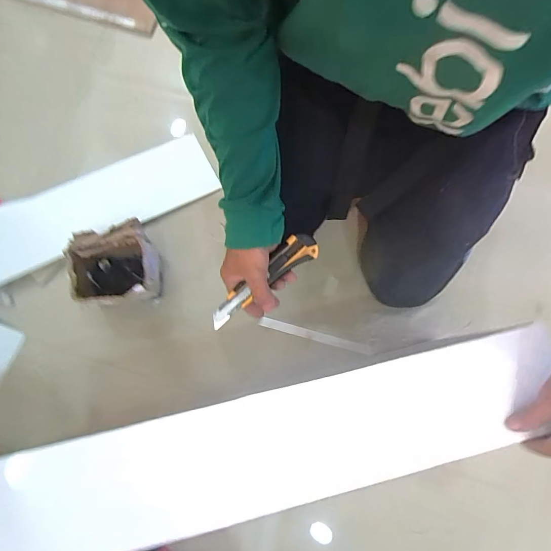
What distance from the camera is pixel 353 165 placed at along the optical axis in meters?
0.503

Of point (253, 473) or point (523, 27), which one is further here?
point (253, 473)

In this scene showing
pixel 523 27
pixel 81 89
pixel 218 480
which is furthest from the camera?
pixel 81 89

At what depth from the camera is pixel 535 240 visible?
763 mm

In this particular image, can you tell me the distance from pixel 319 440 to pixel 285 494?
2.66 inches

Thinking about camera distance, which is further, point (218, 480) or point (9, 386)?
point (9, 386)

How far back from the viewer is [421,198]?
20.38 inches

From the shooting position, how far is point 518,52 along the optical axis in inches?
8.01

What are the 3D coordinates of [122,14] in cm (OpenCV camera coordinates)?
(-34.7, -58.5, 79.2)

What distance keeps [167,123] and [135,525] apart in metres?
1.768

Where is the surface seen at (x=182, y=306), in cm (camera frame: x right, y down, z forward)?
(-17.4, 5.8, 64.2)

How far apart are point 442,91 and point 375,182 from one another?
0.857ft

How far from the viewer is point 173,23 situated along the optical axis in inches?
13.80

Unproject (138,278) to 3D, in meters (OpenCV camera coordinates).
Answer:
(-0.270, 0.007, 0.672)

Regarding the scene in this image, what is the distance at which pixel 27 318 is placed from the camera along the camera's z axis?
629mm

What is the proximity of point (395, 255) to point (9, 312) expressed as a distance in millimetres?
699

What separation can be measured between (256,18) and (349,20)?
0.389ft

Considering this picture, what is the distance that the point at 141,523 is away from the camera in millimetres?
353

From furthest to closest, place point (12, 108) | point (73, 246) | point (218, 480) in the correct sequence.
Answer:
point (12, 108) → point (73, 246) → point (218, 480)

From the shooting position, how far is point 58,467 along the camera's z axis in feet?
1.178

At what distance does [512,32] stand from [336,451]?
0.380 m

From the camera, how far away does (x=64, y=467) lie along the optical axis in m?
0.361
